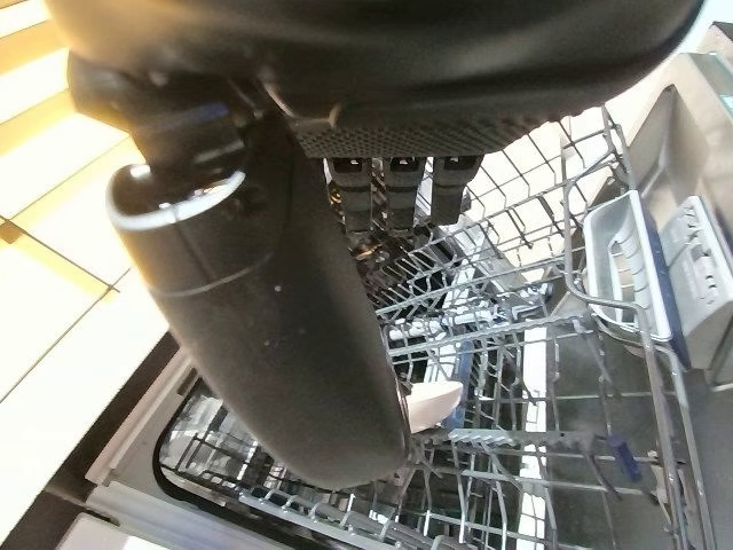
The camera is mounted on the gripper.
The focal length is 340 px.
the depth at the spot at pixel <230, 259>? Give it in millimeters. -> 52 mm
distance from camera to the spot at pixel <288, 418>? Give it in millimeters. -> 73 mm
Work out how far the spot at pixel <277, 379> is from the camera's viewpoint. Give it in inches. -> 2.6 in
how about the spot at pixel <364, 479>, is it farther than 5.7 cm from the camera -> yes
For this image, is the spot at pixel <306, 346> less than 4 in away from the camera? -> yes
